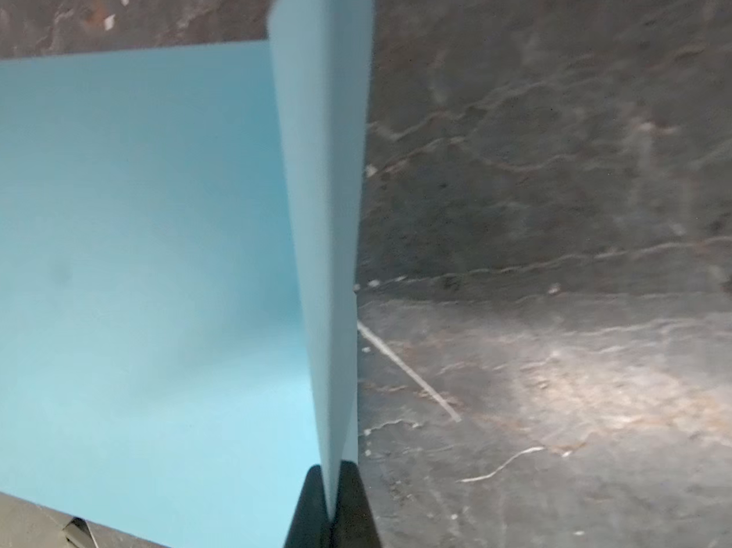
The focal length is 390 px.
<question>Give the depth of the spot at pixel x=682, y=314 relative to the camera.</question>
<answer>9.6 centimetres.</answer>
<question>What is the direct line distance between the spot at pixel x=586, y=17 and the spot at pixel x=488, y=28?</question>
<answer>2.0 centimetres.</answer>
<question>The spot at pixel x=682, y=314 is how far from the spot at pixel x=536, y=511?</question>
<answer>7.4 centimetres.</answer>
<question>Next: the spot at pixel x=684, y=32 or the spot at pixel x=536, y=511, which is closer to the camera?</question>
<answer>The spot at pixel x=684, y=32.</answer>
